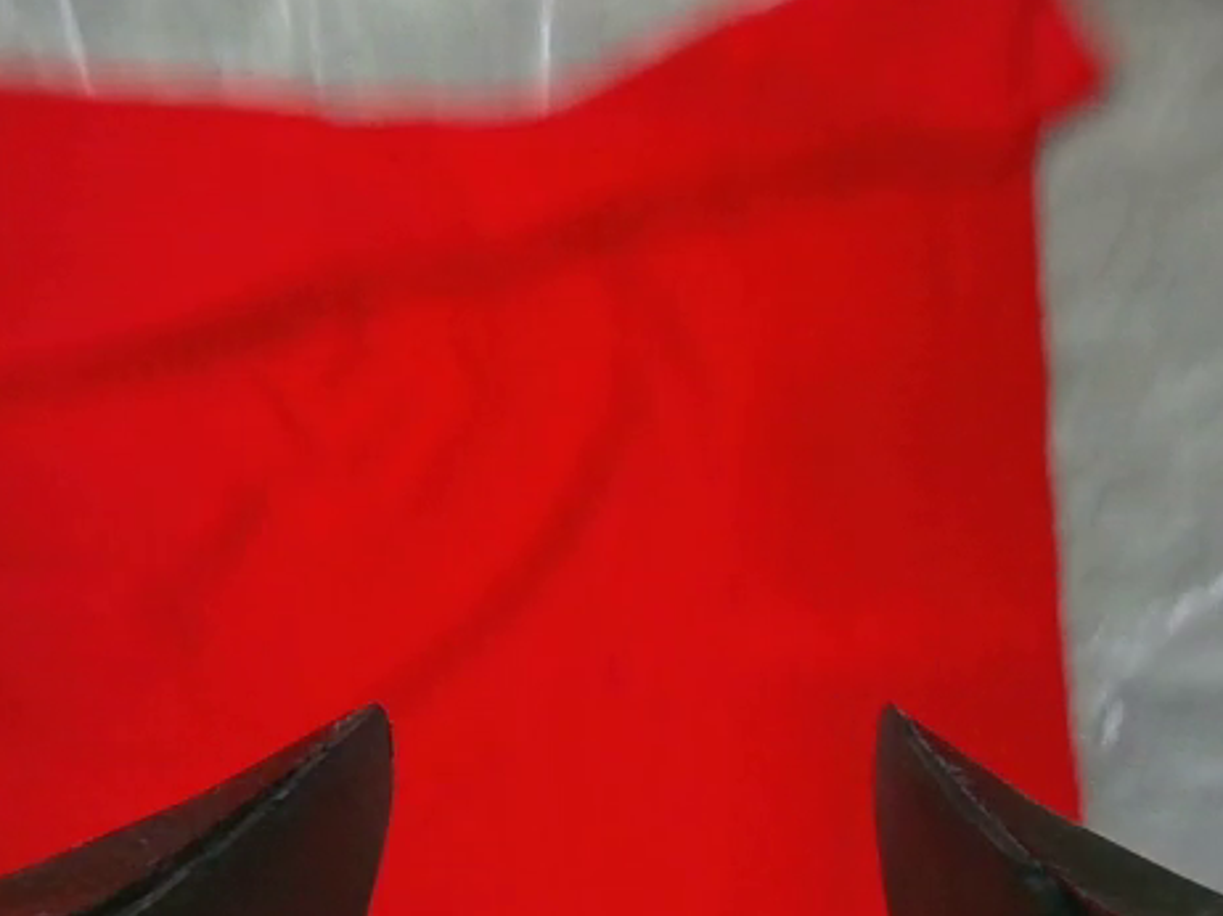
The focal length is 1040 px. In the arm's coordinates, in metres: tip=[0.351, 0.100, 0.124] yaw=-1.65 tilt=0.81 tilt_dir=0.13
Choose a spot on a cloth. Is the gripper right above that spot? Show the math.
Cloth: at (599, 435)
Spot straight below the gripper: (748, 641)
Offset right in the image ≈ -0.038 m
Offset up in the image ≈ 0.052 m
Image right, in the arm's axes = (cos(yaw), sin(yaw)) = (cos(-1.65), sin(-1.65)) = (-0.079, -0.997)
Image up, in the arm's axes = (-sin(yaw), cos(yaw)) = (0.997, -0.079)
Move = offset right × image right + offset up × image up = -0.038 × (-0.079, -0.997) + 0.052 × (0.997, -0.079) = (0.055, 0.034) m
New position = tip + move = (0.351, 0.100) + (0.055, 0.034) = (0.406, 0.134) m
Length of the move = √(0.055² + 0.034²) = 0.065 m
Lined up (within 0.02 m)? 0.065 ≥ 0.02, so no
